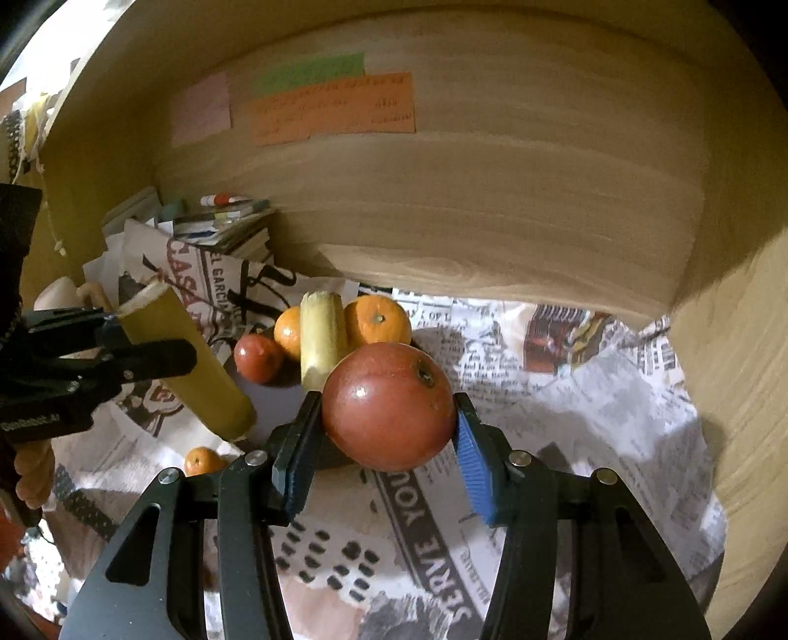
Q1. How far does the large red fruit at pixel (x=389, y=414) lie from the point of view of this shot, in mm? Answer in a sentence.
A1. The distance from the camera to the large red fruit at pixel (x=389, y=414) is 94 millimeters.

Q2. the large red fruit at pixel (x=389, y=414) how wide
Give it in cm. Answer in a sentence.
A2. Measured across, the large red fruit at pixel (x=389, y=414) comes to 4.6 centimeters.

